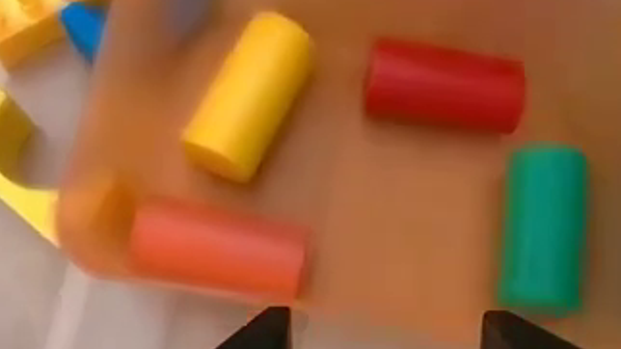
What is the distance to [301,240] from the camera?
0.725 feet

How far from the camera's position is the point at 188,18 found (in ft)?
0.845

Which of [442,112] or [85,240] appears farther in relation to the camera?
[442,112]

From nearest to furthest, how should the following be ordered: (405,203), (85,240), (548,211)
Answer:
(85,240)
(548,211)
(405,203)

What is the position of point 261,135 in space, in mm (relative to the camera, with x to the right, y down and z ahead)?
(-18, -14, 237)

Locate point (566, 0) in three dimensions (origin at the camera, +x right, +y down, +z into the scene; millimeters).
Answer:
(92, -62, 229)

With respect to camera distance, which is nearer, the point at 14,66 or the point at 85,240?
the point at 85,240

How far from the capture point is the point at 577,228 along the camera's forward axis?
0.736ft

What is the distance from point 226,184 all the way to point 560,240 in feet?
0.421

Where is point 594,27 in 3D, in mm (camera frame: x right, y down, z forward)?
(106, -54, 237)

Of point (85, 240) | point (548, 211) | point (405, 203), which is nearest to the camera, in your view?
point (85, 240)

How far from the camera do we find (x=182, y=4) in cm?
24.8

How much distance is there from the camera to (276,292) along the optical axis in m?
0.217

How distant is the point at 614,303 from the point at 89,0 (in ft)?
0.759

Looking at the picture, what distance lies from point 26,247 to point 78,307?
0.104 feet

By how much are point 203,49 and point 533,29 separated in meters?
0.133

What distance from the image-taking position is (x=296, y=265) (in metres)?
0.216

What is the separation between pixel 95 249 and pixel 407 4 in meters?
0.144

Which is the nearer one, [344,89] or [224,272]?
[224,272]

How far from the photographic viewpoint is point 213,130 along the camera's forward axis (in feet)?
0.752

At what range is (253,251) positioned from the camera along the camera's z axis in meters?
0.217

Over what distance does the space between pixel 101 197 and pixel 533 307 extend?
0.512 ft

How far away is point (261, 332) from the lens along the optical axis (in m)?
0.093
